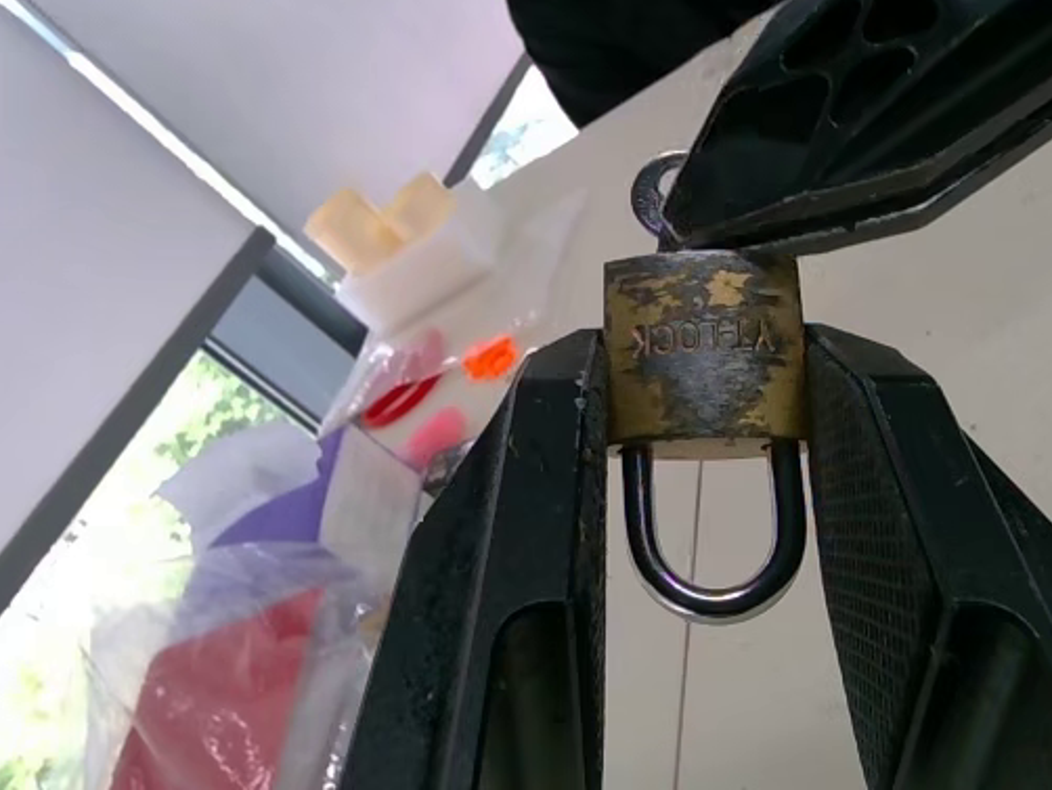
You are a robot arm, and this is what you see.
- How much jaw opening does the brass padlock @ 705,348 require (cm)?
= 2.2
